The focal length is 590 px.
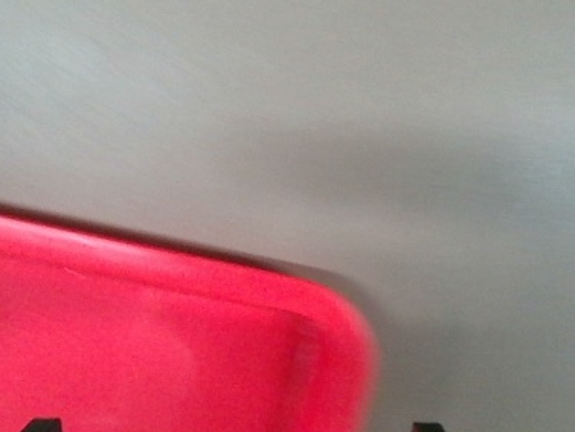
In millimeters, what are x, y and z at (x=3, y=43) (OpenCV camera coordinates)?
(-121, -74, 251)

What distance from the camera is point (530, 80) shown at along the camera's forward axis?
260 mm

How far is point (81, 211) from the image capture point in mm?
262

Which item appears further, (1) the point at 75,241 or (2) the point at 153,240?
(2) the point at 153,240

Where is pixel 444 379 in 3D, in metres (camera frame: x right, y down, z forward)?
(0.075, 0.078, 0.280)

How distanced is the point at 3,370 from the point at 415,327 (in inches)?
7.63

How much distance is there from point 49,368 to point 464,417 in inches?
7.82

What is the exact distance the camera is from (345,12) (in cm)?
25.4

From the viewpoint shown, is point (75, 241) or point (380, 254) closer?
point (75, 241)

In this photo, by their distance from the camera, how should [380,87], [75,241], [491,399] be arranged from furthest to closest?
[491,399]
[380,87]
[75,241]

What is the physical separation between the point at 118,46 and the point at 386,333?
0.175 metres

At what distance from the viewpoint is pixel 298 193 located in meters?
0.264

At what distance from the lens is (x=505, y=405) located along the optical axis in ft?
0.928

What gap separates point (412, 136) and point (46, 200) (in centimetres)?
16.5

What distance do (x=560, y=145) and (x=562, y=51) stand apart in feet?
0.133

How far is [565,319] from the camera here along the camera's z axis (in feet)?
0.910

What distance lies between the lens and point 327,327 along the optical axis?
24.2cm

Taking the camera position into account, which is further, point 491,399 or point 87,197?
point 491,399

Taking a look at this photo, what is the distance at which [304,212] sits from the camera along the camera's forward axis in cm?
26.6

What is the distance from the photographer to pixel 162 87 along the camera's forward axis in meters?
0.256

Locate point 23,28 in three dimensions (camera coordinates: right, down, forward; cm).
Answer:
(-11.2, -8.0, 25.0)

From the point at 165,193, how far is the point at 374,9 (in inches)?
4.71

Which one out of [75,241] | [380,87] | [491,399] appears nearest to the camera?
[75,241]
